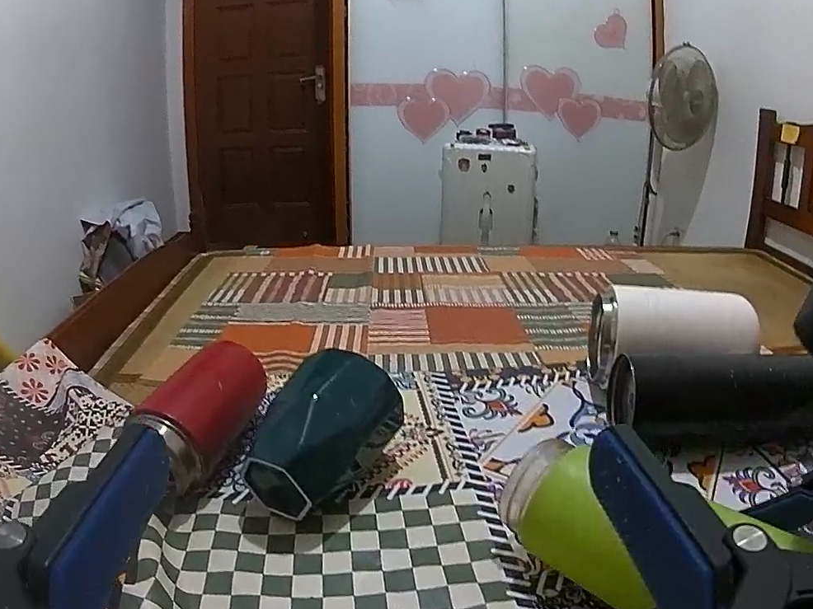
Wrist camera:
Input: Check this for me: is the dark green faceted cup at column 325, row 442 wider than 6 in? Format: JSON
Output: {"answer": false}
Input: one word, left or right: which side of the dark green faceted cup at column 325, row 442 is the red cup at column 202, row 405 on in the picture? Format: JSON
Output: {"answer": "left"}
